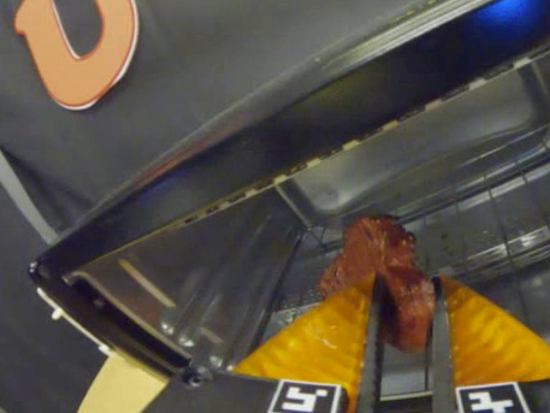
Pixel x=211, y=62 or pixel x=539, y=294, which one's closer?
Pixel x=539, y=294
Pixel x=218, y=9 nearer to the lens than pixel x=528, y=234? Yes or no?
No
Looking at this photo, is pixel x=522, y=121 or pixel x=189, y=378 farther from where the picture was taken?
Pixel x=522, y=121
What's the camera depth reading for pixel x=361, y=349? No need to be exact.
102 mm
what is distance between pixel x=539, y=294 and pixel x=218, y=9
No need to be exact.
483 mm
